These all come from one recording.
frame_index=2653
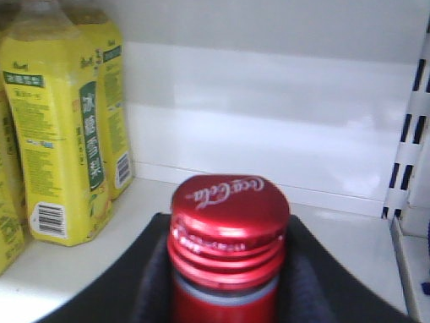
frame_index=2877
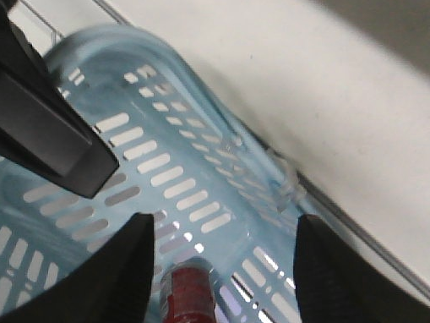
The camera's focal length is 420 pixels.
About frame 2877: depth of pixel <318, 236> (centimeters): 10
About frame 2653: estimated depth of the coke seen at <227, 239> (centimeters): 8
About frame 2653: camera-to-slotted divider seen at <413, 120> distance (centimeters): 37
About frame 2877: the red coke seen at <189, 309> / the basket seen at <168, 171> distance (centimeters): 13
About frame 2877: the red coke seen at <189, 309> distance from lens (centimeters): 34
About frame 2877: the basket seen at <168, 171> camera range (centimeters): 40
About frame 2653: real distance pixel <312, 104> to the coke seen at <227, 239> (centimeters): 32
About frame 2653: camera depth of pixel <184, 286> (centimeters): 8
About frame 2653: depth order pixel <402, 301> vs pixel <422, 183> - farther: pixel <422, 183>
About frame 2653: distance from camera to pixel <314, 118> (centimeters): 39
